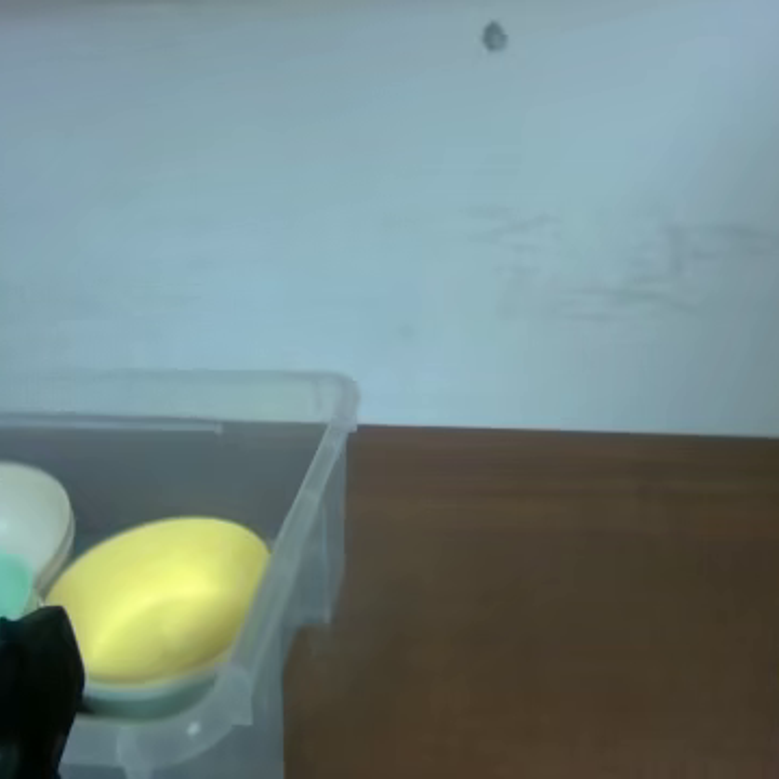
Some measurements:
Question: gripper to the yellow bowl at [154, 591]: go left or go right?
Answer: left

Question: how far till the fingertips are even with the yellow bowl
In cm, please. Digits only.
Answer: 26.0

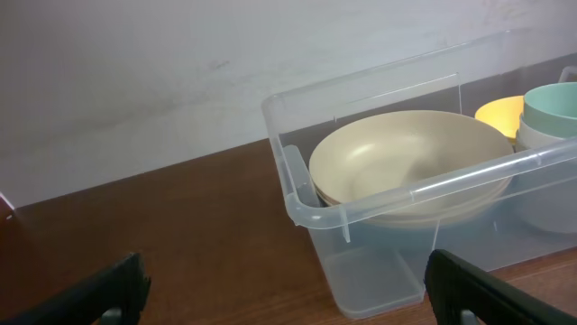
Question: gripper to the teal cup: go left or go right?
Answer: right

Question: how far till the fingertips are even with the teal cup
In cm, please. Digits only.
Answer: 18.6

